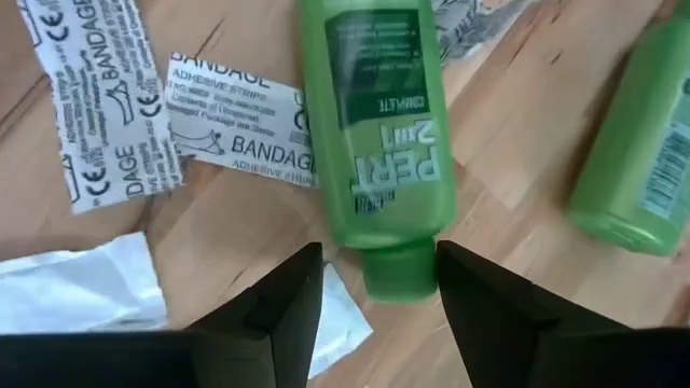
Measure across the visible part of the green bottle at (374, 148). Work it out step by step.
Real span: about 3.9 cm
Endpoints: (315, 155), (448, 141)
Apparent span = sqrt((448 - 315)^2 + (155 - 141)^2) = 134 px
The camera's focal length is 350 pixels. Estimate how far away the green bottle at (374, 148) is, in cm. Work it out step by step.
Depth = focal length * real span / apparent span = 350 * 3.9 / 134 = 10.2 cm
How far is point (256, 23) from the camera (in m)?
0.106
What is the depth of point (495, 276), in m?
0.079
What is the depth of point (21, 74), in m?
0.092
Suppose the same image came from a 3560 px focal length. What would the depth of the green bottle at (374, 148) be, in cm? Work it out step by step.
Depth = focal length * real span / apparent span = 3560 * 3.9 / 134 = 103.6 cm
